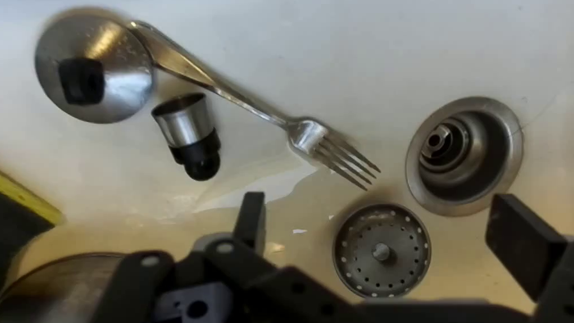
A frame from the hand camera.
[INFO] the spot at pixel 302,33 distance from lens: 0.30 m
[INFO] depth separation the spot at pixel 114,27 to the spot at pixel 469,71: 0.05 m
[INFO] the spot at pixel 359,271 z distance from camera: 0.34 m
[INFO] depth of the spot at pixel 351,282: 0.35 m
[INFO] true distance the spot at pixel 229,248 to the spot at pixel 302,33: 0.22 m
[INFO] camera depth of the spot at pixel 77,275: 0.32 m
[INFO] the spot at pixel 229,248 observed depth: 0.11 m
